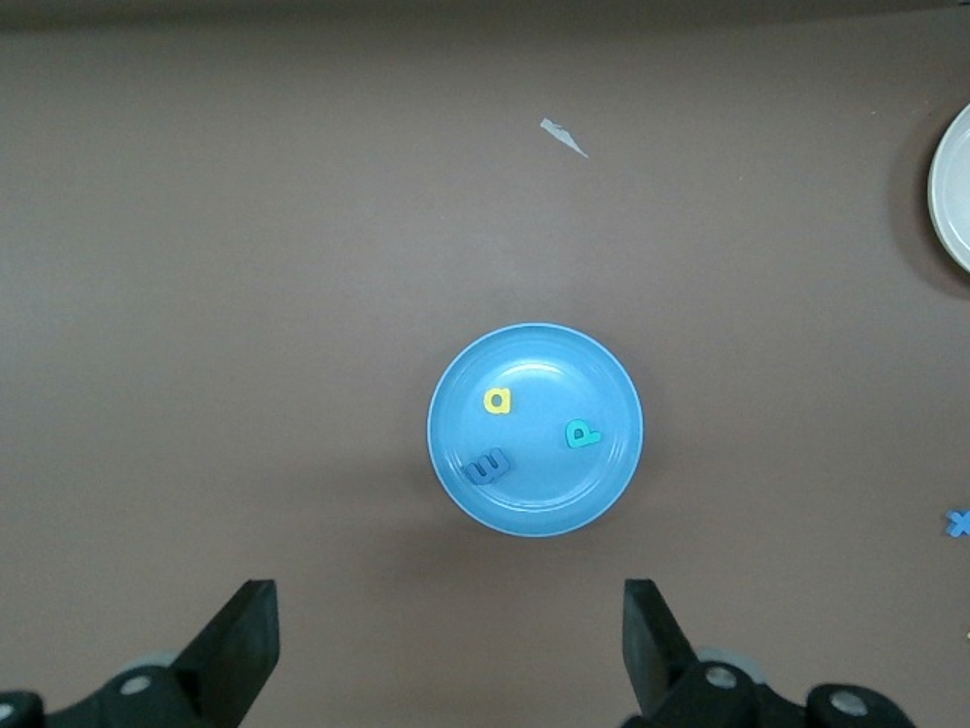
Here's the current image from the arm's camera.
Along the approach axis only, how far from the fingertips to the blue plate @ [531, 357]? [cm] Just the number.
39.3
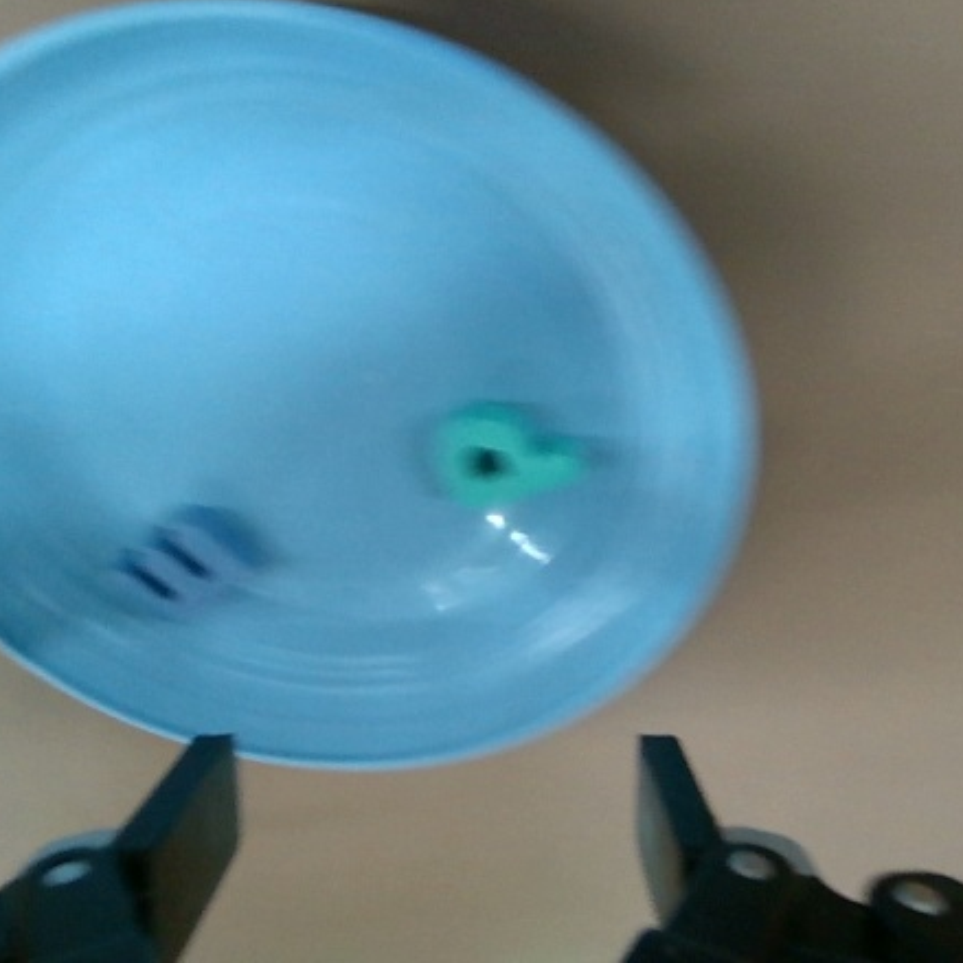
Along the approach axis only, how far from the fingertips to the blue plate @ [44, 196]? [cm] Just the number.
1.5
